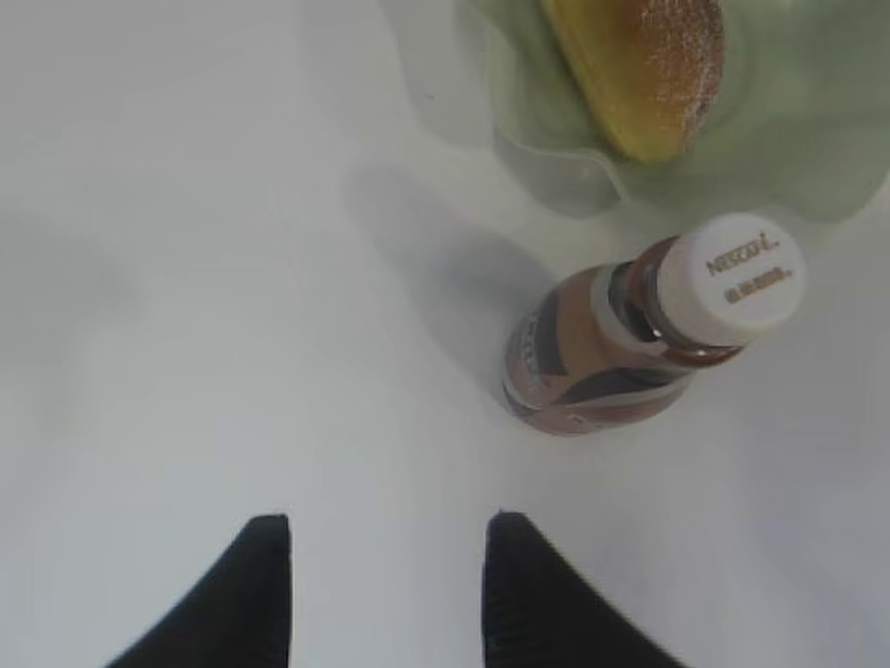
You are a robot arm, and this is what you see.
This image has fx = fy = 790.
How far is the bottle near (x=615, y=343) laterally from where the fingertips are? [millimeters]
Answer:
69 right
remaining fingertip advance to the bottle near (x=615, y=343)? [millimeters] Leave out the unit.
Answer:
124
